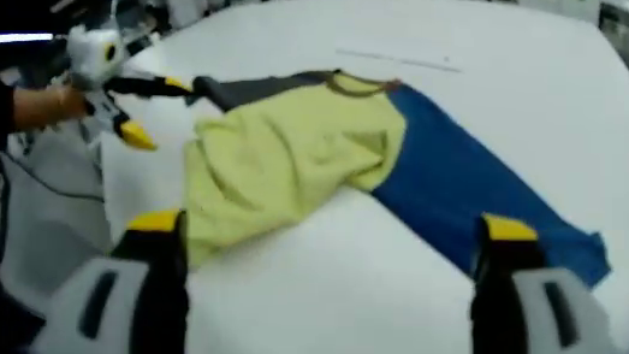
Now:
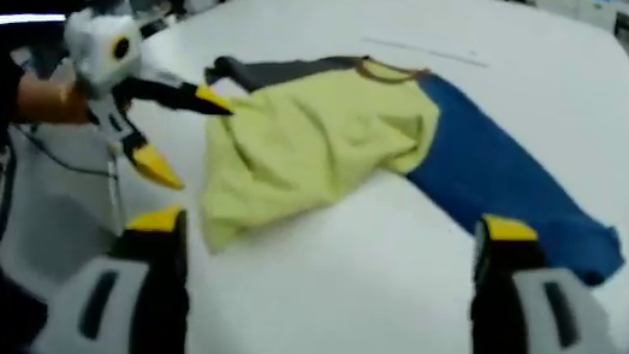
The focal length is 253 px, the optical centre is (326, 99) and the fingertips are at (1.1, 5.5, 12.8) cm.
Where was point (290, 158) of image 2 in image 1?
[258, 178]
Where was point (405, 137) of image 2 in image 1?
[371, 153]
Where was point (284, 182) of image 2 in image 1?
[249, 203]
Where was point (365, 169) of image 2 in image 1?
[328, 187]
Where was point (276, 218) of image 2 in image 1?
[242, 238]
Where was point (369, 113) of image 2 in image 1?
[334, 130]
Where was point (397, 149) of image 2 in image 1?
[360, 166]
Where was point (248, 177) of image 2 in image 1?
[219, 197]
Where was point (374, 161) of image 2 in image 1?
[338, 179]
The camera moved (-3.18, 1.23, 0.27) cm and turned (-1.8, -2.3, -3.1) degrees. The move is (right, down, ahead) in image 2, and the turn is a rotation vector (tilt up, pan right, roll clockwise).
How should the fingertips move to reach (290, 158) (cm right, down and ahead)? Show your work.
Match in image 1: (258, 178)
Lens distortion: too large to triangulate
Depth by eye ≈ 29.0 cm
Right of the camera ≈ -4.2 cm
Down from the camera ≈ 6.9 cm
From the fingertips = (right, down, depth) - fingertips = (-4.2, 6.9, 29.0) - (1.1, 5.5, 12.8) = (-5.3, 1.4, 16.2) cm
Between the fingers? no
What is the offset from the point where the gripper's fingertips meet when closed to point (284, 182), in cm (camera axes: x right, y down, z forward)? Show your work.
Match in image 1: (249, 203)
Lens distortion: too large to triangulate
Depth by eye ≈ 24.8 cm
Right of the camera ≈ -4.3 cm
Down from the camera ≈ 8.5 cm
From the fingertips = (right, down, depth) - fingertips = (-4.3, 8.5, 24.8) - (1.1, 5.5, 12.8) = (-5.4, 3.0, 12.0) cm
Between the fingers? no
